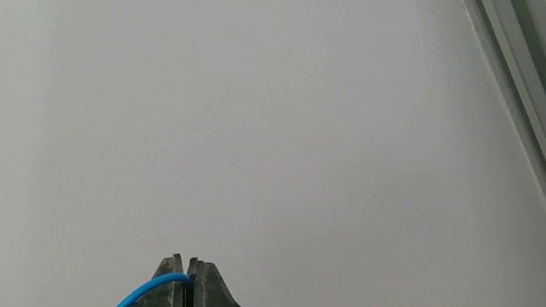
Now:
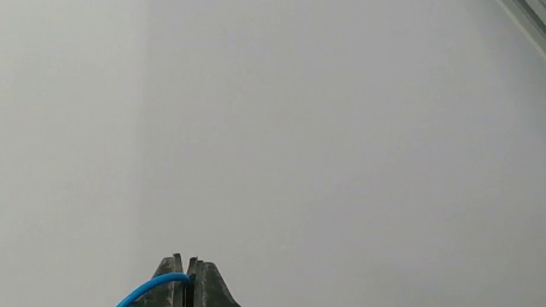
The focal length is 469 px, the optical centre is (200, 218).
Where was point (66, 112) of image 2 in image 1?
out of view
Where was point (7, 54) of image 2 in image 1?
out of view
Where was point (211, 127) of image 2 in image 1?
[136, 7]
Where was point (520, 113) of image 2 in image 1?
[417, 28]
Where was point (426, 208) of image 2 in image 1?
[331, 109]
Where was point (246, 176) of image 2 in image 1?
[169, 64]
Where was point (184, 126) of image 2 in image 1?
[106, 2]
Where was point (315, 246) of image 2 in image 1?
[231, 139]
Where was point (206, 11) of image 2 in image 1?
out of view
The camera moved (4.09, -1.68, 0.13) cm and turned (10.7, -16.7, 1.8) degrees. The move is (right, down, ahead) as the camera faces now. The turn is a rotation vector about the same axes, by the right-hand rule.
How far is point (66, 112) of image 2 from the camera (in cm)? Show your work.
Match in image 1: out of view, so can't triangulate
Estimated depth ≈ 35.5 cm
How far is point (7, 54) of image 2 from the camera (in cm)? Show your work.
Match in image 1: out of view, so can't triangulate
Estimated depth ≈ 35.6 cm
